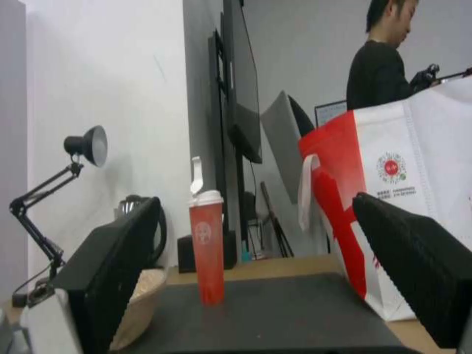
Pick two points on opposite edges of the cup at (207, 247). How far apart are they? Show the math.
True span: about 6.8 cm
Opposite edges: (193, 248), (222, 247)
Span in pixels = sqrt((222 - 193)^2 + (248 - 247)^2) = 29 px
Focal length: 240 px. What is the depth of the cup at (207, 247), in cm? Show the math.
Distance = focal length * true span / span in pixels = 240 * 6.8 / 29 = 56.3 cm
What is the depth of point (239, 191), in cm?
162.0
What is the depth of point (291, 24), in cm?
316.2
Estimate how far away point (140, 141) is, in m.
1.075
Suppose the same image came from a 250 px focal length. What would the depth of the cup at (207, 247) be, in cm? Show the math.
Distance = focal length * true span / span in pixels = 250 * 6.8 / 29 = 58.6 cm
